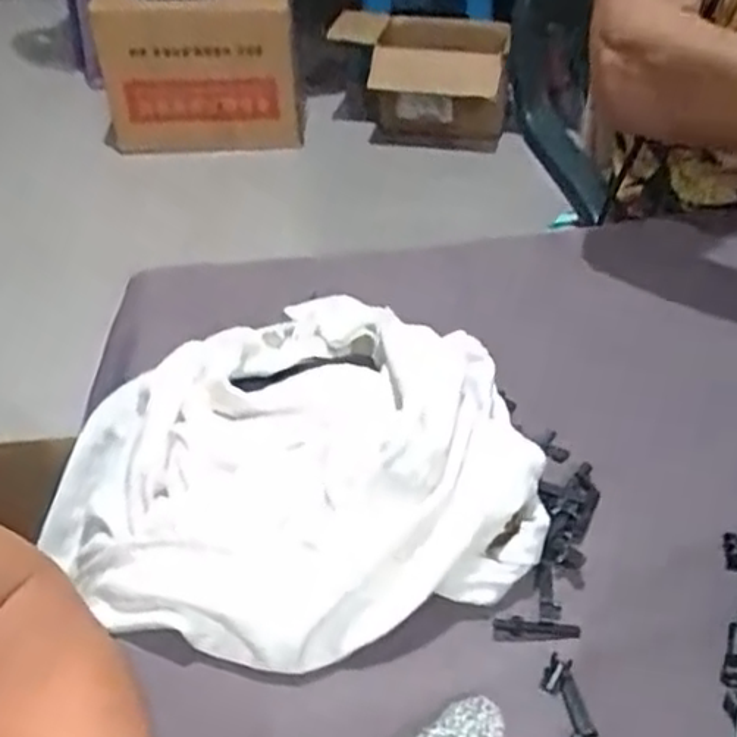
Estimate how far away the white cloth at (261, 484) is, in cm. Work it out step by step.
Edges: (44, 519), (549, 516)
Real size: about 23.8 cm
Size in the image = sqrt((549 - 44)^2 + (519 - 516)^2) = 505 px
Focal length: about 870 px
Distance = focal length * real size / size in the image = 870 * 23.8 / 505 = 41.0 cm
